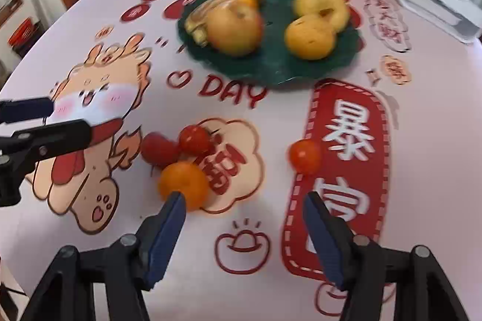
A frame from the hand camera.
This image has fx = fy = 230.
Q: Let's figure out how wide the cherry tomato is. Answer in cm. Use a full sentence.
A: The width of the cherry tomato is 3.2 cm.
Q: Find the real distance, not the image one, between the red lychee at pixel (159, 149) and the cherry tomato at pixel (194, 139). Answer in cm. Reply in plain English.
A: Straight-line distance, the red lychee to the cherry tomato: 3.1 cm.
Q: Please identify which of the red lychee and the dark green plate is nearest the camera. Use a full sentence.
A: In this photo, of the red lychee and the dark green plate, the one closer to the camera is the red lychee.
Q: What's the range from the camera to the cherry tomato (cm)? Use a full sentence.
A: Judging by eye, the cherry tomato is 18.7 cm from the camera.
